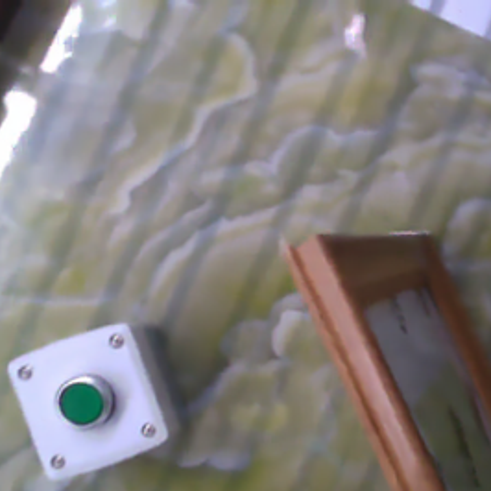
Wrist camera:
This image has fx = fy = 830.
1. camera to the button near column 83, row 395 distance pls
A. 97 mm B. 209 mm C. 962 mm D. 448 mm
D
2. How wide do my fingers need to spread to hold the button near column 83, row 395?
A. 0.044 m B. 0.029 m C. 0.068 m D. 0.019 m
B
